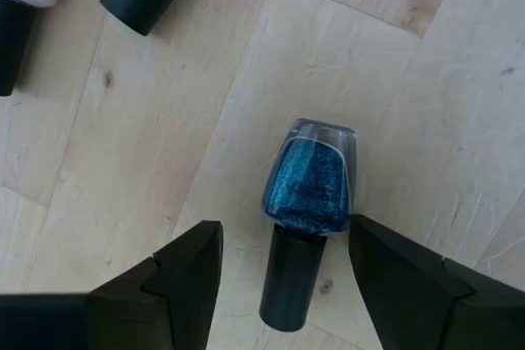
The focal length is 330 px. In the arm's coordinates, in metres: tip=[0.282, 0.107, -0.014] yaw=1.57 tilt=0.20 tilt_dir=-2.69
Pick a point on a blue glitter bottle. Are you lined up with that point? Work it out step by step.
Blue glitter bottle: pixel (307, 189)
Going straight down, the gripper lands at: (285, 226)
Gap right in the picture ≈ 0.006 m
Gap up in the picture ≈ 0.017 m
Picture right, in the arm's axes = (cos(yaw), sin(yaw)) = (cos(1.57), sin(1.57)) = (0.001, 1.000)
Picture up, in the arm's axes = (-sin(yaw), cos(yaw)) = (-1.000, 0.001)
Move = gap right × picture right + gap up × picture up = 0.006 × (0.001, 1.000) + 0.017 × (-1.000, 0.001) = (-0.017, 0.006) m
New position = tip + move = (0.282, 0.107) + (-0.017, 0.006) = (0.265, 0.113) m
Distance to move = √((-0.017)² + 0.006²) = 0.018 m
Lined up (within 0.02 m)? 0.018 < 0.02, so yes
